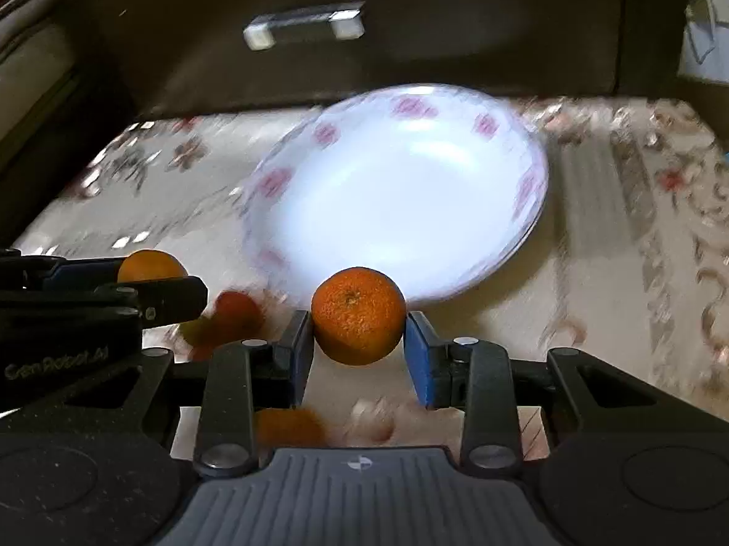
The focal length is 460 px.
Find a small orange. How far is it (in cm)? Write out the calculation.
Location: (358, 306)
Edges: (353, 268), (365, 364)
Apparent size = √((365 - 353)² + (364 - 268)²) = 97 px
Physical size ≈ 3.0 cm
Depth = focal length · physical size / apparent size = 460 · 3.0 / 97 = 14.2 cm
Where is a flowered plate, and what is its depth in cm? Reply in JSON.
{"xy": [420, 184], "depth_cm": 28.5}
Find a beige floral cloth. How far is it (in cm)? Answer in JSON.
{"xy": [639, 265], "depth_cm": 21.1}
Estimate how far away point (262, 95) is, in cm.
38.3
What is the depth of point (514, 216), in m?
0.233
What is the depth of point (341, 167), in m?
0.311
